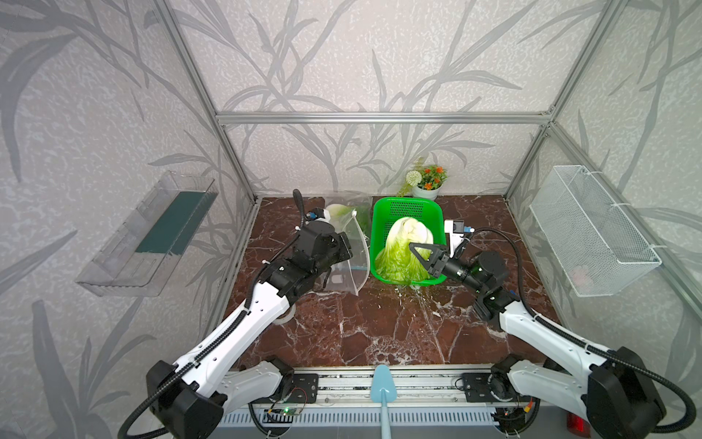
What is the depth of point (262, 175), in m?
1.181
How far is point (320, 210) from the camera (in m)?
0.673
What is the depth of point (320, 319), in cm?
87.9
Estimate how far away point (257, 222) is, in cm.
114.3
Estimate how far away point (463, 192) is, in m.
1.274
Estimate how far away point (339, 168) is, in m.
1.162
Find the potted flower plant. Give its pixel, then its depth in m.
(426, 183), 1.102 m
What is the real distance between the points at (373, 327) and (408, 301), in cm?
14.5
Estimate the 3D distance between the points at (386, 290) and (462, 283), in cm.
34.5
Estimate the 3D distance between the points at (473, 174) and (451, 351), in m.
0.742
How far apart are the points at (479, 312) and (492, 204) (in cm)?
72.5
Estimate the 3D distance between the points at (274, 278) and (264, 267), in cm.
4.8
